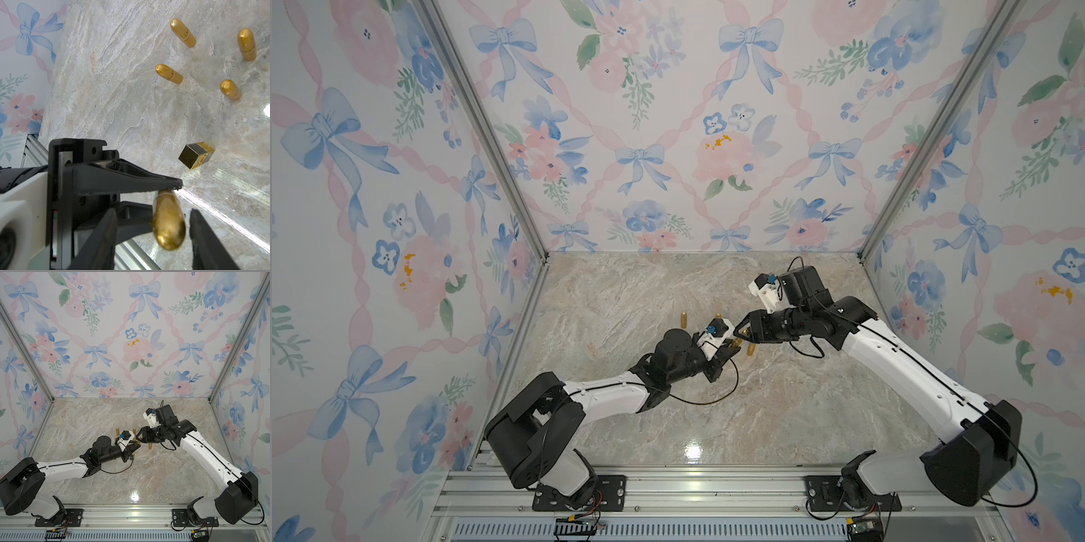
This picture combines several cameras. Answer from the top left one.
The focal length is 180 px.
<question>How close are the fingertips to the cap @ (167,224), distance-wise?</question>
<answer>0.7 cm</answer>
